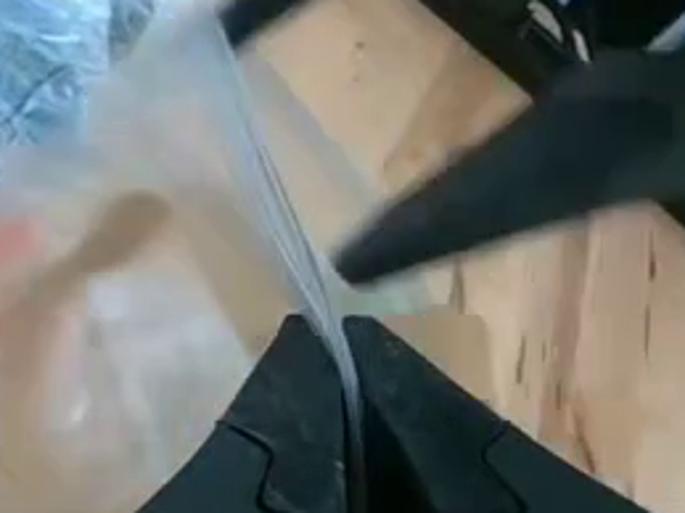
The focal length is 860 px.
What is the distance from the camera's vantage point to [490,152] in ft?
0.450

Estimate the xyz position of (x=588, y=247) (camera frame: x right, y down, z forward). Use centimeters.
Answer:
(15.2, -0.6, 55.1)

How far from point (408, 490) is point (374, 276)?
0.066m

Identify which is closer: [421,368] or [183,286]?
[421,368]

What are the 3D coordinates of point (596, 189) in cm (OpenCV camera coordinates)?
(3.9, -1.1, 13.7)

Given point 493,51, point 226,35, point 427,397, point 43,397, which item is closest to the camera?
point 427,397

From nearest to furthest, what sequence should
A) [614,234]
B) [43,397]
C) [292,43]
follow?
[43,397] → [292,43] → [614,234]

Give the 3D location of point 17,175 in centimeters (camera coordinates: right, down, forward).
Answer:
(-11.1, -2.7, 28.2)

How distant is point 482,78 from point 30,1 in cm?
39.4

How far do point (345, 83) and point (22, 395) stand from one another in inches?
11.50

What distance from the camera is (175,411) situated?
287 mm

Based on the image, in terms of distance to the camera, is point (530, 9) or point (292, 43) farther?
point (530, 9)

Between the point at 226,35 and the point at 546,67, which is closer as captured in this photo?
the point at 226,35

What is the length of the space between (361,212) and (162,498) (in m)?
0.363

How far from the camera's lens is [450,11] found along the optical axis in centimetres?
63.2

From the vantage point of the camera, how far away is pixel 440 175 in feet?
0.450

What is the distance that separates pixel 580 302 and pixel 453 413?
442 mm

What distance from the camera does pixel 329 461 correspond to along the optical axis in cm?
6.9

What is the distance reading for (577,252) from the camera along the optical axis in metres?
0.538

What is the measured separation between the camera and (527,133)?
13.7 cm

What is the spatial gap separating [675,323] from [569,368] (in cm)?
14.1

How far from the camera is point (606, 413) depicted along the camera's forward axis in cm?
45.0

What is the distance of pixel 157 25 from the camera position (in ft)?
1.162
